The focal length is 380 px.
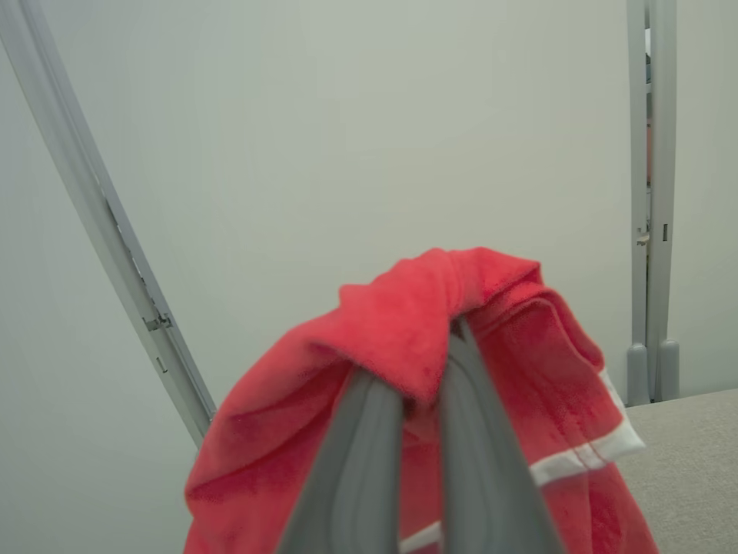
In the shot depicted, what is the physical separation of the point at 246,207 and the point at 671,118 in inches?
31.05

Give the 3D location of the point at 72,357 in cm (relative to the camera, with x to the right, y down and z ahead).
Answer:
(-44.3, 12.0, 59.7)

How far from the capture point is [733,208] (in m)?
0.608

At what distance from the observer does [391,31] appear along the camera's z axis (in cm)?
60.4

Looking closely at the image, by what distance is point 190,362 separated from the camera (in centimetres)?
90.1

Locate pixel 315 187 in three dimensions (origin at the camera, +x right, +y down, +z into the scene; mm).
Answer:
(-99, -170, 715)

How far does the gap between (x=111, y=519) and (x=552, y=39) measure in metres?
1.073

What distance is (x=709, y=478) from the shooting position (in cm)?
35.1

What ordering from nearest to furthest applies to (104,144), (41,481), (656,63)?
(656,63), (41,481), (104,144)

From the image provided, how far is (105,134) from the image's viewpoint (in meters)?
0.732

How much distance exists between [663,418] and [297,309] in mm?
657

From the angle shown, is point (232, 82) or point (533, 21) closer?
point (533, 21)

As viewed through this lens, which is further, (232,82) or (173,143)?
(173,143)

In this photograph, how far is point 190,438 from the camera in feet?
2.574

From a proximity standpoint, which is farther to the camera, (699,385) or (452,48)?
(699,385)

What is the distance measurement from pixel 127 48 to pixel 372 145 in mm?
462

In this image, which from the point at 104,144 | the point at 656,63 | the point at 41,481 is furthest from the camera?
the point at 104,144

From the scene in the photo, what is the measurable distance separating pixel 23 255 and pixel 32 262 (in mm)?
14

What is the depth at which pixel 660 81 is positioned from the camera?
1.863 ft

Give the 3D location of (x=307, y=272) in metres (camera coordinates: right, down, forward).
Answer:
(-0.122, -0.009, 0.781)

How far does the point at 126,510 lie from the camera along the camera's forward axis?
0.648m

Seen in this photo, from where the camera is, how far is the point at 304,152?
2.277 ft

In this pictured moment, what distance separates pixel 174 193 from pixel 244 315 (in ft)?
0.922
